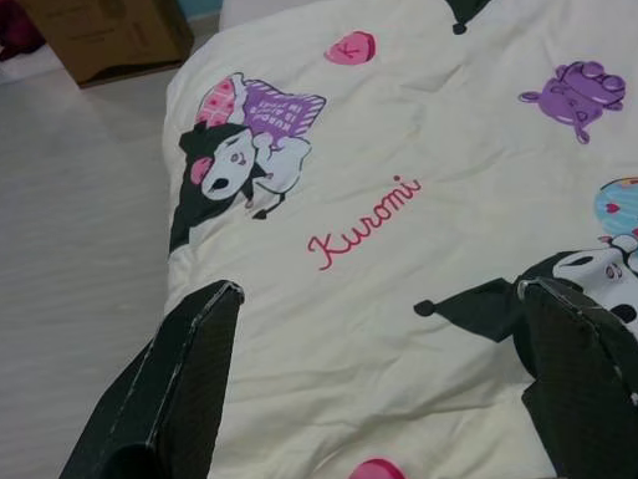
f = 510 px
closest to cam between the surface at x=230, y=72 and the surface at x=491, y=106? The surface at x=491, y=106.
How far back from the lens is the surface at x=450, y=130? 546 millimetres.
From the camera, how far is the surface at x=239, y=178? 574 millimetres.
